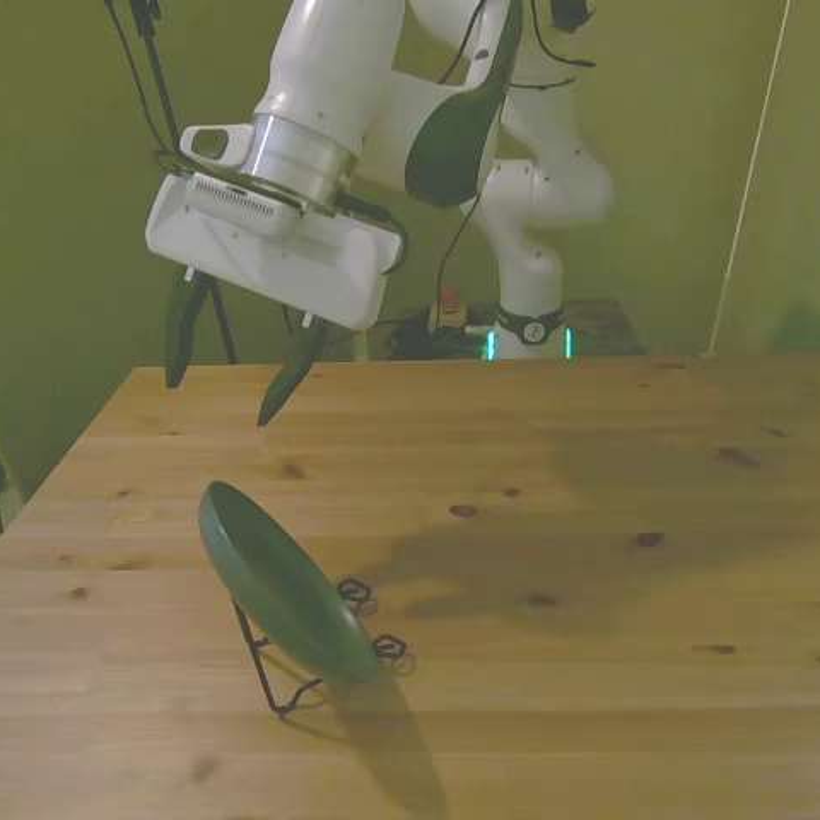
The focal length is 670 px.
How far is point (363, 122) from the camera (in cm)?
51.4
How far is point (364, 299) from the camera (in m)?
0.50
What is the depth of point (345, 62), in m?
0.48
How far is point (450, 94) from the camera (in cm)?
55.4
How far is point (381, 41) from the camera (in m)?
0.49
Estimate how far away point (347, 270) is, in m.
0.50
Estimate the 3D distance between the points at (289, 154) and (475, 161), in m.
0.16
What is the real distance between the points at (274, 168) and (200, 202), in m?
0.08
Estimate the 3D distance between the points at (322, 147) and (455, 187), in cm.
12.8
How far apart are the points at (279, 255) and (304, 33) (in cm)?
15.7
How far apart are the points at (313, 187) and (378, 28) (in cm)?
12.3
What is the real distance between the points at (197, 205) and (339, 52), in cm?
16.1
